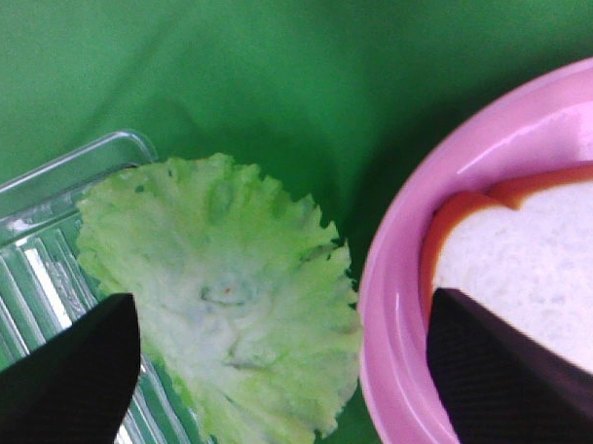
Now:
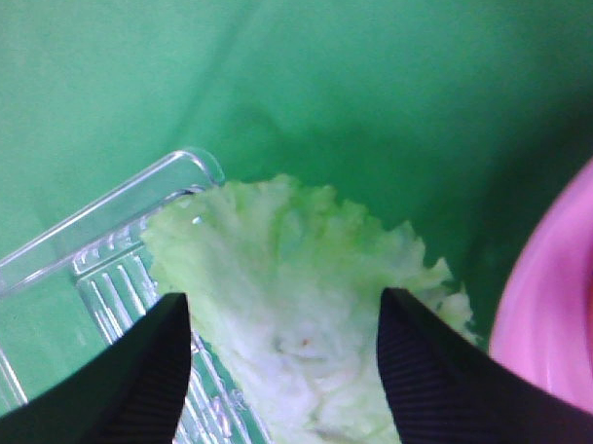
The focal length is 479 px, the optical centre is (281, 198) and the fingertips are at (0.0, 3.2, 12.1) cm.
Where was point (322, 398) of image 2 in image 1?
[239, 335]
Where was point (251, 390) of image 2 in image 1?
[173, 339]
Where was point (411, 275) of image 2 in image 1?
[310, 234]
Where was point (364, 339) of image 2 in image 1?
[274, 284]
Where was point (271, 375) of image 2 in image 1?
[196, 321]
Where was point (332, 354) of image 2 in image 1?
[249, 298]
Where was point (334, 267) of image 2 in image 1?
[254, 228]
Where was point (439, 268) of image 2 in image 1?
[330, 229]
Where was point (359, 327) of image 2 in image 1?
[271, 276]
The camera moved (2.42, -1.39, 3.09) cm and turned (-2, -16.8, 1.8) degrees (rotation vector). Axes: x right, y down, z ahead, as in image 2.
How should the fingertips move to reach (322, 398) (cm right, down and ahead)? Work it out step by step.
In image 1: (239, 335)
Lens distortion: small
Corrected for the turn = (239, 335) rotated by (2, 16.8, -1.8) degrees = (385, 318)
Parallax in y = 318 - 398 = -80 px
Pixels from centre = 318 - 198 = 120 px
Depth = (focal length * move down - pixels from centre * move ahead) / parallax = (479 * (-1.39) - 120 * 3.09) / (-80) = (-665.81 - 370.8) / (-80) = -1036.61 / (-80) = 13.0 cm
Right of the camera = (x - centre x) * depth / focal length = (322 - 281) * 13.0 / 479 = 1.1 cm
Down from the camera = (y - centre y) * depth / focal length = (398 - 198) * 13.0 / 479 = 5.4 cm
From the fingertips = (right, down, depth) - fingertips = (1.1, 5.4, 13.0) - (0.0, 3.2, 12.1) = (1.1, 2.2, 0.9) cm
Would closing now pinch that exact spot? no
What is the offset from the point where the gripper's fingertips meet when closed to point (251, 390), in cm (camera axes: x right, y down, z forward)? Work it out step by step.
In image 1: (173, 339)
Lens distortion: small
Corrected for the turn = (173, 339) rotated by (2, 16.8, -1.8) degrees = (320, 319)
Parallax in y = 319 - 390 = -71 px
Pixels from centre = 319 - 198 = 121 px
Depth = (focal length * move down - pixels from centre * move ahead) / parallax = (479 * (-1.39) - 121 * 3.09) / (-71) = (-665.81 - 373.89) / (-71) = -1039.7 / (-71) = 14.6 cm
Right of the camera = (x - centre x) * depth / focal length = (251 - 281) * 14.6 / 479 = -0.9 cm
Down from the camera = (y - centre y) * depth / focal length = (390 - 198) * 14.6 / 479 = 5.9 cm
From the fingertips = (right, down, depth) - fingertips = (-0.9, 5.9, 14.6) - (0.0, 3.2, 12.1) = (-0.9, 2.7, 2.5) cm
Would closing now pinch that exact spot? no
